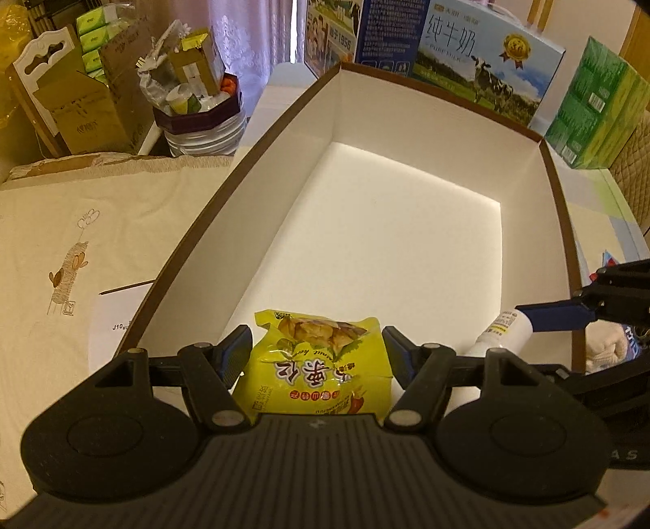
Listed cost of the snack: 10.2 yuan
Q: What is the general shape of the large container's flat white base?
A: The base of the container is roughly rectangular.
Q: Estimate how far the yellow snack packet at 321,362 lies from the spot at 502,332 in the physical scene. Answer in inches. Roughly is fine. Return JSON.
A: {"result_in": 4}
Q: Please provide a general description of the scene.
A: A black gripper is positioned around a yellow snack packet in front of a large white container with brown edges, and another black gripper with a white tube is visible at the right. Several cartons stand behind the container, including a green one and one with a picture of a cow. A cream cloth with an embroidered design lies to the left.
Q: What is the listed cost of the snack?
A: 10.2 yuan
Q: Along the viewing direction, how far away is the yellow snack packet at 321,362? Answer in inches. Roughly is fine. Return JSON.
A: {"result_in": 5}
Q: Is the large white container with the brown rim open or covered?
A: The large white container is open at the top.
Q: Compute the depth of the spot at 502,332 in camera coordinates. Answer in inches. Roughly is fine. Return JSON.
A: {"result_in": 6}
